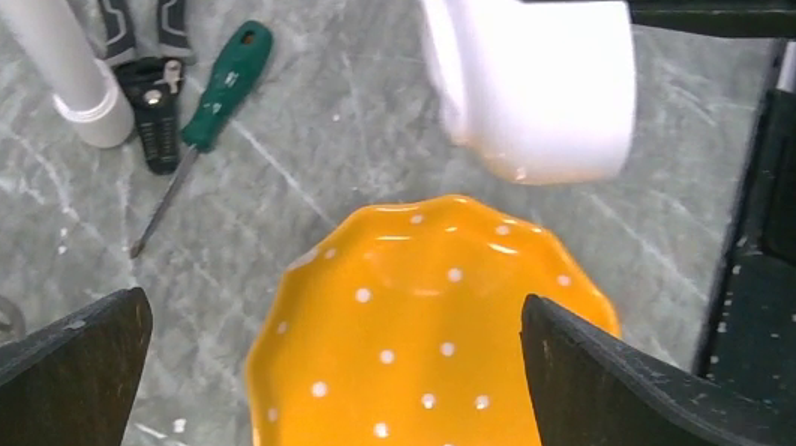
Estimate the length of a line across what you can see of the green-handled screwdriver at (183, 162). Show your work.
Actual span ~ 15.8 cm
Edges: (130, 256), (262, 25)
Span in the image = sqrt((262 - 130)**2 + (256 - 25)**2) = 266 px
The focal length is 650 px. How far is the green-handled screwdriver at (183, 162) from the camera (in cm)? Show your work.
Depth = focal length * actual span / span in the image = 650 * 15.8 / 266 = 38.6 cm
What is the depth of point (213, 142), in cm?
39.5
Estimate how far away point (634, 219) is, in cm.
39.9
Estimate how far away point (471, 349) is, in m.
0.341
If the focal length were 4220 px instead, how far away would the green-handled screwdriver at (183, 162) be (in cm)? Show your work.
Depth = focal length * actual span / span in the image = 4220 * 15.8 / 266 = 250.7 cm
